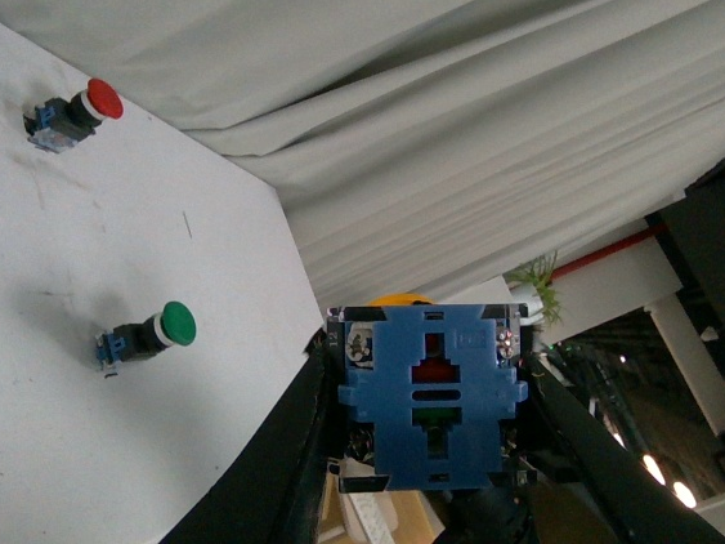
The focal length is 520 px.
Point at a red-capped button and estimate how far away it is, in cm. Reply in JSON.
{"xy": [103, 96], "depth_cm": 44.5}
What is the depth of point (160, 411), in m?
0.448
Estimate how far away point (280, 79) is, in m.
0.657
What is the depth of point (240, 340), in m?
0.627
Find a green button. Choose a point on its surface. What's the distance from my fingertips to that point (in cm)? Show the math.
Where the fingertips would meet: pixel (416, 349), depth ≈ 10.2 cm
Green button: pixel (178, 319), depth ≈ 41.0 cm
Ahead = object depth - fingertip depth = 41.0 - 10.2 = 30.8 cm
Right of the fingertips ≈ -16.4 cm
Down from the fingertips ≈ 4.1 cm
Distance = √(ahead² + right² + down²) = √(30.8² + (-16.4)² + 4.1²) = 35.1 cm
